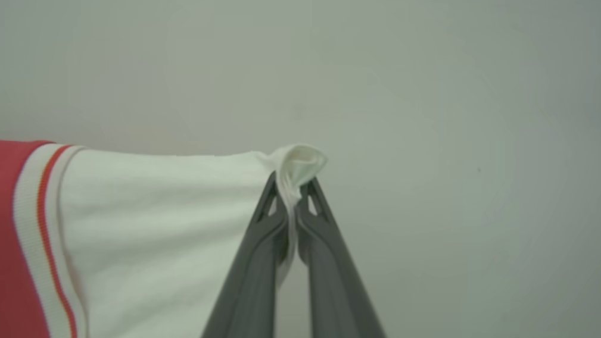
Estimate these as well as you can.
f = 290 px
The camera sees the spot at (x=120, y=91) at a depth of 0.30 m.
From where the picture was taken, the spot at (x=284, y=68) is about 0.30 m away.
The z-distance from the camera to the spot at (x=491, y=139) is 0.33 m.
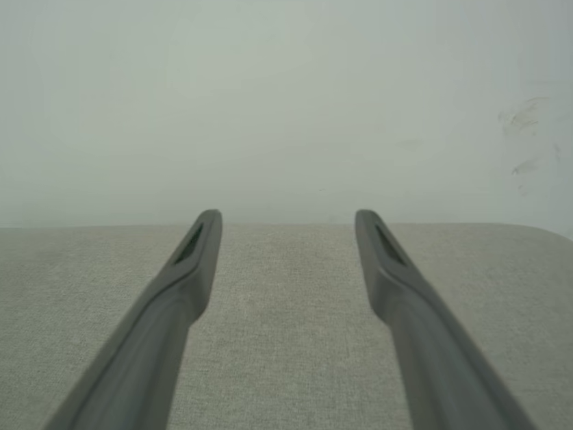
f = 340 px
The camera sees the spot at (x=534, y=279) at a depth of 0.35 m.
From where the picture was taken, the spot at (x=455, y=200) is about 0.65 m away.
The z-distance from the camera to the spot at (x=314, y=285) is 0.35 m.
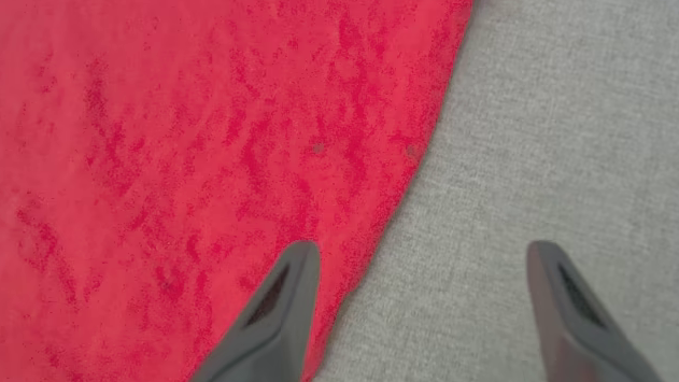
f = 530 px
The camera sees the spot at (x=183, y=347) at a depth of 0.22 m.
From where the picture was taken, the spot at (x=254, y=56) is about 0.26 m away.
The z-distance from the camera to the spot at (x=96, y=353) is 0.22 m.
